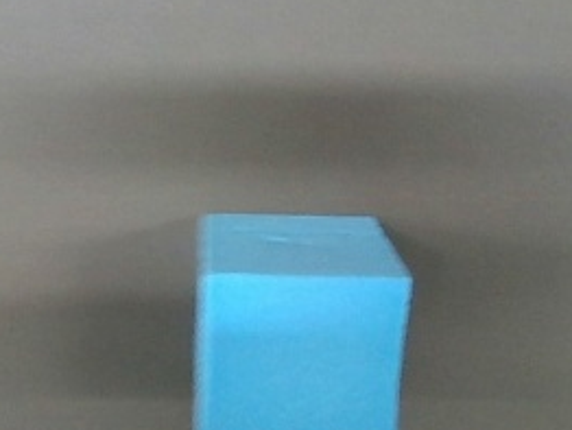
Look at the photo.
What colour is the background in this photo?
Brownish grey
In this picture, how far from the camera is pixel x=470, y=27?
about 29.9 centimetres
Identify the one closer to the camera: the blue block at pixel x=300, y=335 or pixel x=101, y=315.
the blue block at pixel x=300, y=335
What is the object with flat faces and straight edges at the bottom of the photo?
A blue block
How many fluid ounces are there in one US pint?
There are 16 US fluid ounces in one US pint.
Give me the range from the camera to pixel x=215, y=195.
about 31.1 centimetres
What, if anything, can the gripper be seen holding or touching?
No gripper fingers are visible in the photo, so nothing can be seen being held or touched.
Please estimate how far the blue block at pixel x=300, y=335 lies from pixel x=215, y=195.
about 8.2 centimetres
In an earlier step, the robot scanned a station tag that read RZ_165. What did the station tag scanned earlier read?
RZ_165
